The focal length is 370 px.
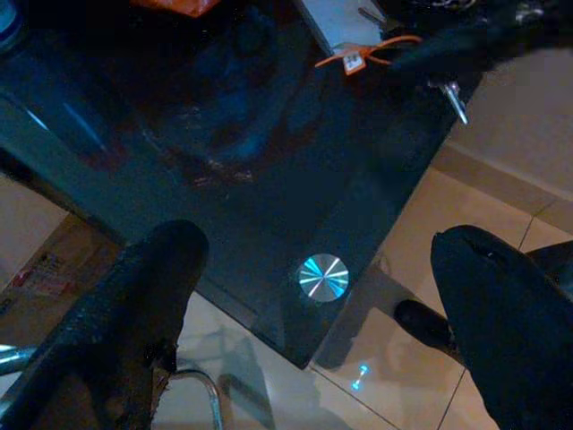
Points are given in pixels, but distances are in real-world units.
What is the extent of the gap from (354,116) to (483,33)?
91 millimetres

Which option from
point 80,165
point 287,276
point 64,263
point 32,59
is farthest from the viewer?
point 64,263

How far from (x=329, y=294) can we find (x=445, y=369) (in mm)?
616

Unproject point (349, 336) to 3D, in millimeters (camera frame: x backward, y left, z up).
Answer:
(-737, -124, -237)

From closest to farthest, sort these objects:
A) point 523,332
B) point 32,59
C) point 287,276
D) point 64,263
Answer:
point 523,332, point 287,276, point 32,59, point 64,263

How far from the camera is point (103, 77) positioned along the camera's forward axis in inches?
11.18

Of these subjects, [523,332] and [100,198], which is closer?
[523,332]

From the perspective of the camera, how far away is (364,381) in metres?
0.703

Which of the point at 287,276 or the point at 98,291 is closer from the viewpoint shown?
the point at 98,291

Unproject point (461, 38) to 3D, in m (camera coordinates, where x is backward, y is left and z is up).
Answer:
(-0.184, -0.090, 0.094)

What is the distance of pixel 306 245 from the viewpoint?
8.62 inches

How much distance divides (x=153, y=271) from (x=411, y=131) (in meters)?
0.213

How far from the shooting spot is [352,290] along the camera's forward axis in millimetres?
207

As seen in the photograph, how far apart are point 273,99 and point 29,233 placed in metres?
0.562

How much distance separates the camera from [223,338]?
76.1 cm

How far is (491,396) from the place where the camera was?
7.4cm

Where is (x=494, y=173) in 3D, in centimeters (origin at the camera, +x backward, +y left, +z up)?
(-78.6, -45.3, 10.3)

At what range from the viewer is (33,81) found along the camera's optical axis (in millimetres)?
289

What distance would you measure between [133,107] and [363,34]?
179 mm

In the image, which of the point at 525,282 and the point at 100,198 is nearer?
the point at 525,282

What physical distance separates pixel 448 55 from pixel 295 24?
13.9 cm

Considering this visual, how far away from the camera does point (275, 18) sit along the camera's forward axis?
0.289m

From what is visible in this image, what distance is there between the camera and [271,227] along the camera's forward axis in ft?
0.738
